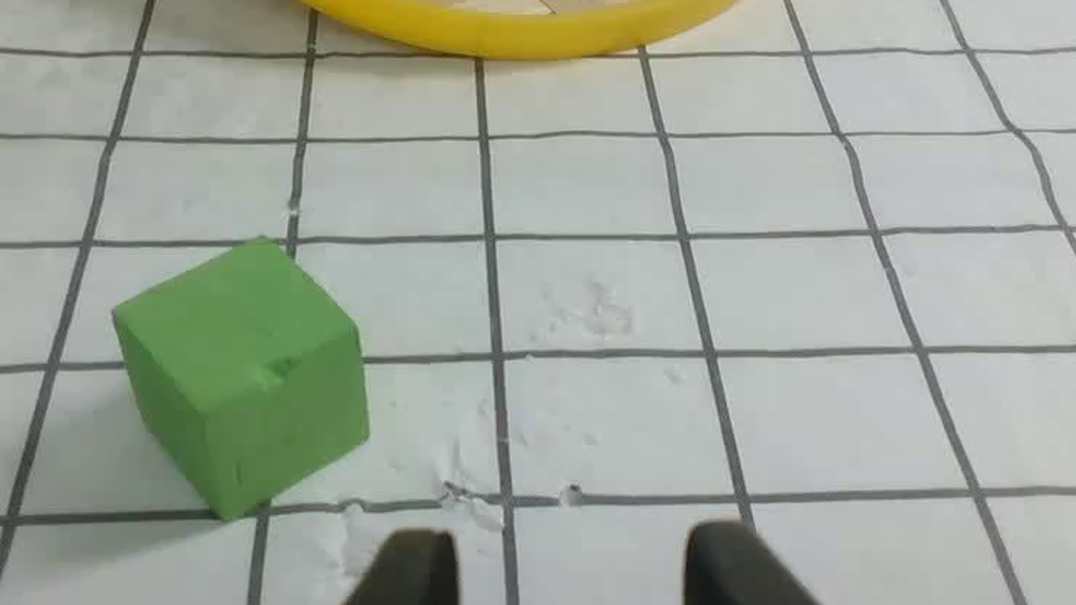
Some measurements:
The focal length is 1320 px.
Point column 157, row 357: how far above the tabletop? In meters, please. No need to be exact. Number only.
0.03
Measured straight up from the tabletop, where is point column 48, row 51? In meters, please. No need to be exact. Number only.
0.00
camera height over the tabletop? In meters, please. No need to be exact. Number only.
0.21
